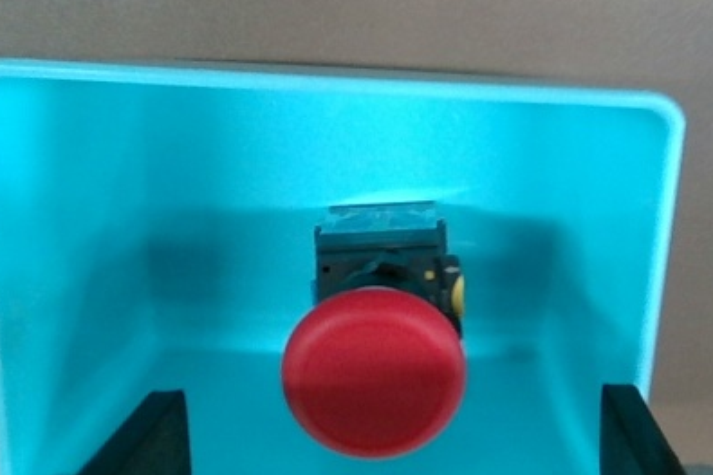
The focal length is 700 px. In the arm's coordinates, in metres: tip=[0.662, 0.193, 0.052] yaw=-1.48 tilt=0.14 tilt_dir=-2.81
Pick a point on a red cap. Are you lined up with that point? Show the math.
Red cap: pixel (374, 376)
Spot straight below the gripper: (398, 404)
Offset right in the image ≈ -0.004 m
Offset up in the image ≈ 0.017 m
Image right, in the arm's axes = (cos(yaw), sin(yaw)) = (cos(-1.48), sin(-1.48)) = (0.091, -0.996)
Image up, in the arm's axes = (-sin(yaw), cos(yaw)) = (0.996, 0.091)
Move = offset right · image right + offset up · image up = -0.004 · (0.091, -0.996) + 0.017 · (0.996, 0.091) = (0.017, 0.006) m
Goal = tip + move = (0.662, 0.193) + (0.017, 0.006) = (0.679, 0.199) m
Distance to move = √(0.017² + 0.006²) = 0.018 m
Lined up (within 0.02 m)? 0.018 < 0.02, so yes
